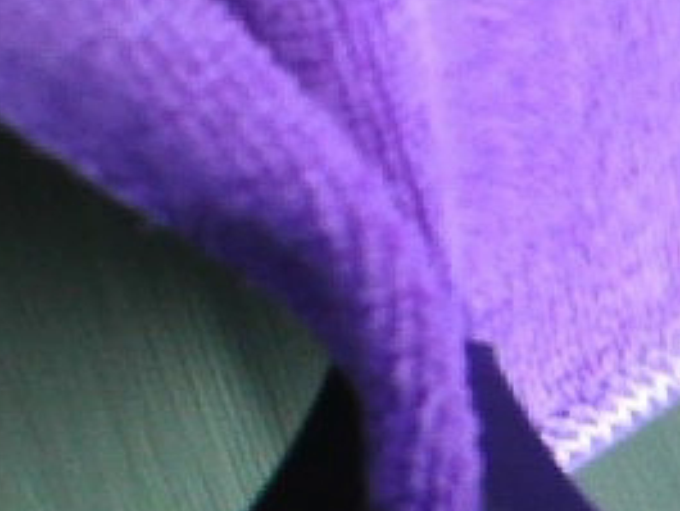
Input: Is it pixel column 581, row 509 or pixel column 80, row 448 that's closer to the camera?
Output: The nearer one is pixel column 581, row 509.
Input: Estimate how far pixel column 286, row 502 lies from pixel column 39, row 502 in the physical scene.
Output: approx 2.4 inches
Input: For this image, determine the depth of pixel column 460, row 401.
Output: 4.1 inches or so.
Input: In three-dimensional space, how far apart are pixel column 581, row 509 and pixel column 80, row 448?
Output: Best guess: 2.8 inches.
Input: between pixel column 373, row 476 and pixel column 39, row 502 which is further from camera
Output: It's pixel column 39, row 502.
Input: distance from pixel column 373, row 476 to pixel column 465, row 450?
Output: It comes to 0.3 inches.
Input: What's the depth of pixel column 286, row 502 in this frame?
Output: 3.6 inches from the camera.
